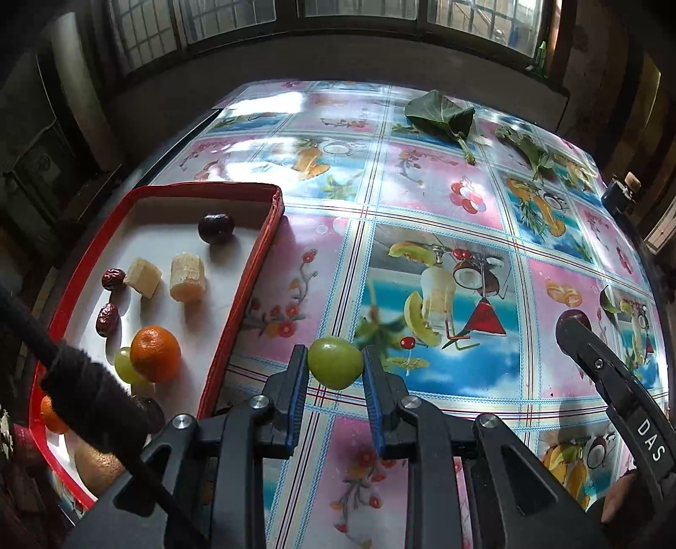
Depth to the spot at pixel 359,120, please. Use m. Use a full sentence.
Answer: The camera is separated from the spot at pixel 359,120 by 0.323 m.
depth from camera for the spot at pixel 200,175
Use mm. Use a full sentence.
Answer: Seen from the camera, the spot at pixel 200,175 lies at a depth of 266 mm.
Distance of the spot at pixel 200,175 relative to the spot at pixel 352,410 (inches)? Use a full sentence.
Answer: The straight-line distance between the spot at pixel 352,410 and the spot at pixel 200,175 is 11.8 in.
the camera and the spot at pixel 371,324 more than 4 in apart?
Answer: yep
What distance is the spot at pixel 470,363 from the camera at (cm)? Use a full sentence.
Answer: The range from the camera to the spot at pixel 470,363 is 14.9 cm.
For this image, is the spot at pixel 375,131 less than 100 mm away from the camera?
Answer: nope
